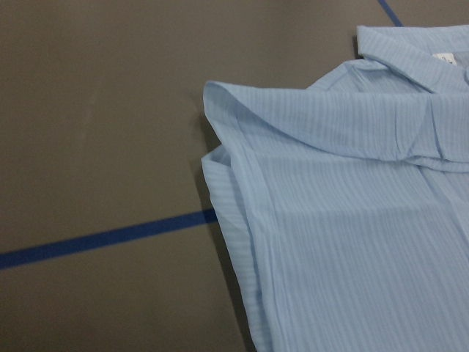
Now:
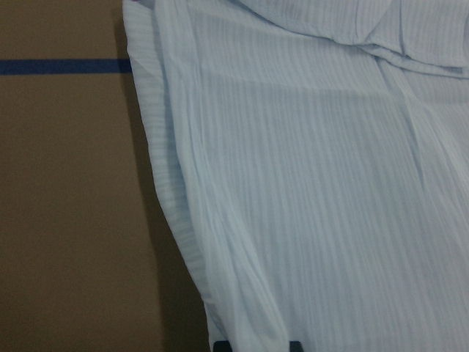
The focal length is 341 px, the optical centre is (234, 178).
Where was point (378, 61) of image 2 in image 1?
[421, 169]
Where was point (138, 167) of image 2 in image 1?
[236, 314]
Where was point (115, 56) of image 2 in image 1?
[200, 208]
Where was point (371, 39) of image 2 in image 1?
[412, 152]
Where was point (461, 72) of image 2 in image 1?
out of view
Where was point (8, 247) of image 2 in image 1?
out of view
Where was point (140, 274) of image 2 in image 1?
out of view
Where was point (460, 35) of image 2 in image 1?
out of view
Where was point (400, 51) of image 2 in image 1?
[439, 156]
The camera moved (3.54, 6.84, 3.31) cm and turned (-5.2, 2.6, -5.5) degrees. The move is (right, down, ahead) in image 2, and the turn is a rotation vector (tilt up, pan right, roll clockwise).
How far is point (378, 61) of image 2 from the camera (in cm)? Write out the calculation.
In image 1: (421, 169)
Lens distortion: small
With the camera's turn undone = (421, 169) rotated by (5.2, -2.6, 5.5) degrees = (404, 155)
Shift in y = 155 − 61 = 94 px
Pixels from centre = 155 − 178 = -23 px
Depth = (focal length × move down − pixels from centre × move ahead) / shift = (341 × 6.84 − (-23) × 3.31) / 94 = (2332.44 − (-76.13)) / 94 = 2408.57 / 94 = 25.6 cm
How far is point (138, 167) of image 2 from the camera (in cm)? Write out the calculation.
In image 1: (236, 314)
Lens distortion: small
With the camera's turn undone = (236, 314) rotated by (5.2, -2.6, 5.5) degrees = (209, 278)
Shift in y = 278 − 167 = 111 px
Pixels from centre = 278 − 178 = 100 px
Depth = (focal length × move down − pixels from centre × move ahead) / shift = (341 × 6.84 − 100 × 3.31) / 111 = (2332.44 − 331) / 111 = 2001.44 / 111 = 18.0 cm
